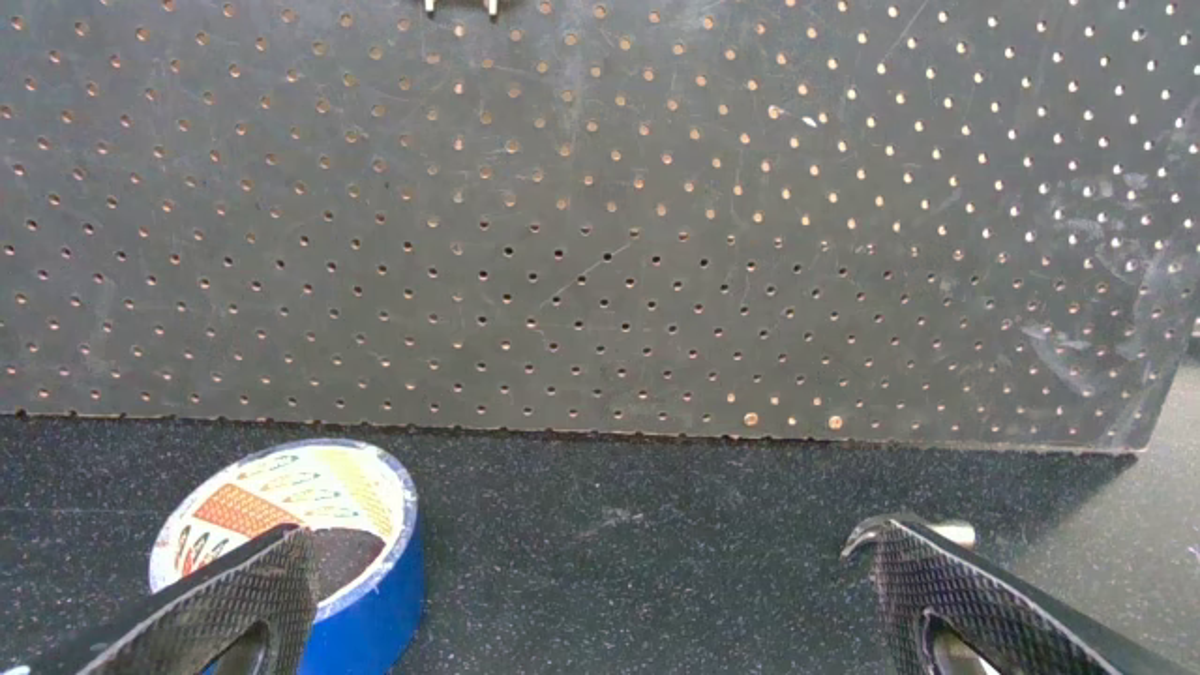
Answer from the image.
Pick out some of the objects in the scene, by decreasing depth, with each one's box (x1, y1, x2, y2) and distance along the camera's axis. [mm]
black perforated board: [0, 0, 1200, 450]; 325 mm
small metal hook: [840, 514, 977, 561]; 302 mm
blue tape roll: [150, 439, 424, 675]; 209 mm

